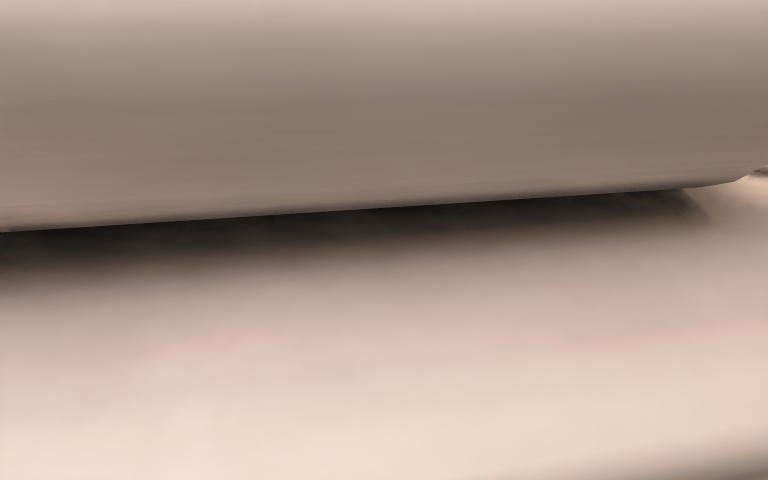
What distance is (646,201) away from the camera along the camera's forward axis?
0.370 metres

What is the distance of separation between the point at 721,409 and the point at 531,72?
0.720 feet

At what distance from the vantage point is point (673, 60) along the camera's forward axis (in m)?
0.251

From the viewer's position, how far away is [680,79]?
0.254 meters

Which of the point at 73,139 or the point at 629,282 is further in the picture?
the point at 629,282

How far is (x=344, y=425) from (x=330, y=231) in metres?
0.162

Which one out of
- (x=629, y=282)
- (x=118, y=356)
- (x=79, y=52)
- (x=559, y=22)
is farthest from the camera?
(x=629, y=282)

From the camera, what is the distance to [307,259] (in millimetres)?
287

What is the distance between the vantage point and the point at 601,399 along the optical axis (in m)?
0.207

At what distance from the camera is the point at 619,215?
1.146 ft

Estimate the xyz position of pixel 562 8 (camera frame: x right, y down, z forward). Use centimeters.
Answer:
(11.4, -14.8, 24.1)

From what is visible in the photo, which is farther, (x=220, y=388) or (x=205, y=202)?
(x=205, y=202)

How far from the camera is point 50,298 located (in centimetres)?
24.8

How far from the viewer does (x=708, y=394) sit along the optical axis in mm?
211

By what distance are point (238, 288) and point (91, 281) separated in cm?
10.2

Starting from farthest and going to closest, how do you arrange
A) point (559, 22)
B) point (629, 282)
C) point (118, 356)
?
point (629, 282) → point (559, 22) → point (118, 356)

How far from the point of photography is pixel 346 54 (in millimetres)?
217

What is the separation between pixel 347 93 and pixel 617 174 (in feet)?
0.726

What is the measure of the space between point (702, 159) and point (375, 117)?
0.867 feet

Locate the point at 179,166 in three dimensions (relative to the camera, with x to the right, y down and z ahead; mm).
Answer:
(-123, -44, 227)

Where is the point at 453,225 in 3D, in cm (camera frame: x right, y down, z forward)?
(6.0, -1.3, 32.8)

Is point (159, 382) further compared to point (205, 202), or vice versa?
point (205, 202)

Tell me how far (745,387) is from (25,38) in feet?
1.418
